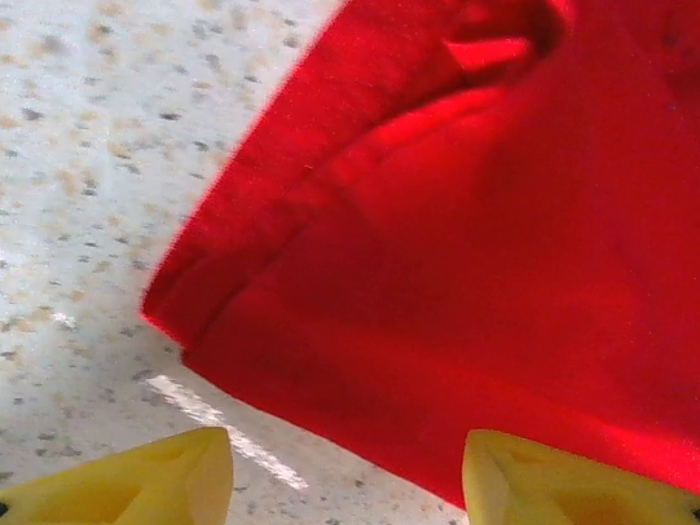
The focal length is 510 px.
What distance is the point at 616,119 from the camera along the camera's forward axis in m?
0.121

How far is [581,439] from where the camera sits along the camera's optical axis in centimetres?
15.3

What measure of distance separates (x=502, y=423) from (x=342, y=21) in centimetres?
11.2

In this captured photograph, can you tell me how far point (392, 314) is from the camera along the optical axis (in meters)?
0.120

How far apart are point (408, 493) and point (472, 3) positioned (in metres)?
0.125

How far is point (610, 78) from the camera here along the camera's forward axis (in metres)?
0.117

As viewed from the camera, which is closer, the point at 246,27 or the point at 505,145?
the point at 246,27

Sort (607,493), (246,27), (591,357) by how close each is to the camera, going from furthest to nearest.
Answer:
(591,357)
(246,27)
(607,493)

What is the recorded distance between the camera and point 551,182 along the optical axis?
0.400 feet

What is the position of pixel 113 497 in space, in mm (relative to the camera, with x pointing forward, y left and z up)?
(70, 34, -33)

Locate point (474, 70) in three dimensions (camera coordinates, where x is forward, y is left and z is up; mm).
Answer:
(107, -26, 41)

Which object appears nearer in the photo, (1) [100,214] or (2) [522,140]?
(1) [100,214]

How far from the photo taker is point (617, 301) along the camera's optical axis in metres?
0.139

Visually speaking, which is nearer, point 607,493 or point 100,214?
point 607,493

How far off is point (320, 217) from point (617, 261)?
0.271ft

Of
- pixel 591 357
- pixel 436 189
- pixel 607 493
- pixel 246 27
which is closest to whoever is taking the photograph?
pixel 607 493

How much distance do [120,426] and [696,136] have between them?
0.158m

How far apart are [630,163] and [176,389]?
0.122 meters

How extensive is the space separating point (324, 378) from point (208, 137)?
0.060m

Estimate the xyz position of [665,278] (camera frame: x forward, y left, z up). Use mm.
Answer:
(143, -89, -5)

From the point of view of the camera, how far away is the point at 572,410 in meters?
0.149

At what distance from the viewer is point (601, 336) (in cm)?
14.2

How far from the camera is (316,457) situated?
0.419 feet
